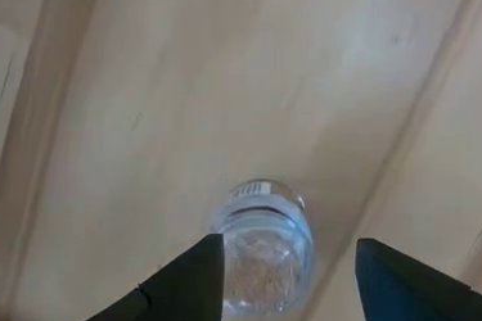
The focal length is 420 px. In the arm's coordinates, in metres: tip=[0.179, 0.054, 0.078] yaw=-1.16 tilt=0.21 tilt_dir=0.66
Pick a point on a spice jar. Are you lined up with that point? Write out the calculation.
Spice jar: at (262, 285)
Spot straight below the gripper: (287, 216)
Gap right in the image: about -0.008 m
Gap up in the image: about -0.019 m
Image right, in the arm's axes = (cos(yaw), sin(yaw)) = (cos(-1.16), sin(-1.16)) = (0.399, -0.917)
Image up, in the arm's axes = (-sin(yaw), cos(yaw)) = (0.917, 0.399)
Move = gap right * image right + gap up * image up = -0.008 * (0.399, -0.917) + (-0.019) * (0.917, 0.399) = (-0.021, 0.000) m
New position = tip + move = (0.179, 0.054) + (-0.021, 0.000) = (0.158, 0.054) m
Length of the move = sqrt((-0.021)^2 + 0.000^2) = 0.021 m
Lined up (within 0.02 m)? 0.021 >= 0.02, so no
